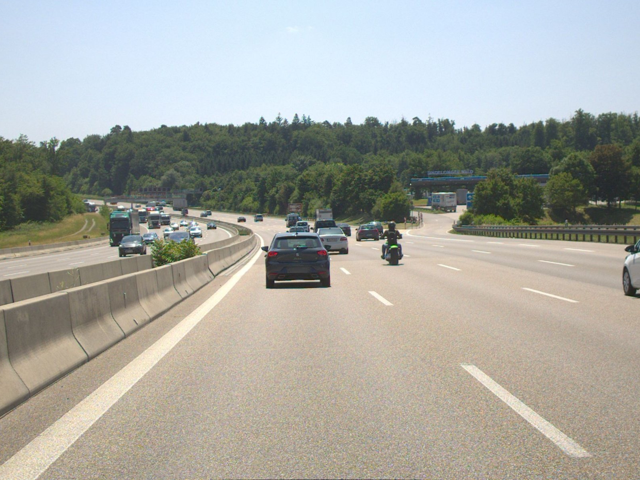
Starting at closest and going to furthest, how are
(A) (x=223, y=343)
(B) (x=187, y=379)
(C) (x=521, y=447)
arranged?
(C) (x=521, y=447) → (B) (x=187, y=379) → (A) (x=223, y=343)

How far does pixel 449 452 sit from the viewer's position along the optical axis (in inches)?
391

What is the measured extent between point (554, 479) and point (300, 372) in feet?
23.5

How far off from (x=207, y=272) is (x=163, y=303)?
12490 millimetres

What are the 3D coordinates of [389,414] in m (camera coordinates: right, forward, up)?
(0.61, 12.01, -1.52)

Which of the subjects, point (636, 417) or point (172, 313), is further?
point (172, 313)

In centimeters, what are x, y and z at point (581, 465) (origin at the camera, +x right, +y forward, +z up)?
(178, 936, -153)

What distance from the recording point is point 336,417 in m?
11.9

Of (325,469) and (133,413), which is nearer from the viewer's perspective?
(325,469)

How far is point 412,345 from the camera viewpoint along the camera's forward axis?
1935 centimetres

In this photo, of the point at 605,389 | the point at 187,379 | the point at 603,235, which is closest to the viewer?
the point at 605,389

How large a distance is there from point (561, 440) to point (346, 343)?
9.57m

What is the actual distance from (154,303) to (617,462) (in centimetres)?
1482

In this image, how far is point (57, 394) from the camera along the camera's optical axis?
13122 mm

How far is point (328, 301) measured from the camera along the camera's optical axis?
3166cm

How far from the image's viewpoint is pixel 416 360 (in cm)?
1701

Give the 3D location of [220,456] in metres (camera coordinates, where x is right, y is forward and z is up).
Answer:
(-0.72, 9.86, -1.54)

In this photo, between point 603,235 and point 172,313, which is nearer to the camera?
point 172,313

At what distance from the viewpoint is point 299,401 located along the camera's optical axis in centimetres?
1288

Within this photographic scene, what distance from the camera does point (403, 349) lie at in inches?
740

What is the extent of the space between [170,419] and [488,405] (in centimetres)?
298

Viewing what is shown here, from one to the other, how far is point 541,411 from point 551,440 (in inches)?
67.0

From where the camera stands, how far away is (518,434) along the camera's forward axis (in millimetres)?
10829
